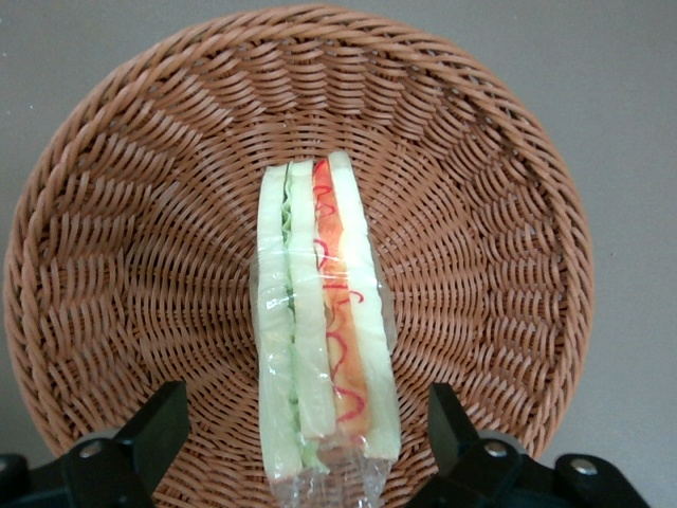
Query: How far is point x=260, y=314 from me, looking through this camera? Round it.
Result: 17 cm.
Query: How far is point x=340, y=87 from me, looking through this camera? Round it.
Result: 22 cm.
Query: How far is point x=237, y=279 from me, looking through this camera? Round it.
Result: 24 cm.
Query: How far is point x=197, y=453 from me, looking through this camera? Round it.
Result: 25 cm.
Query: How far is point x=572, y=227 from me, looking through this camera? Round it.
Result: 21 cm.
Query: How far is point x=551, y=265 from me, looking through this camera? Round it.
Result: 22 cm.
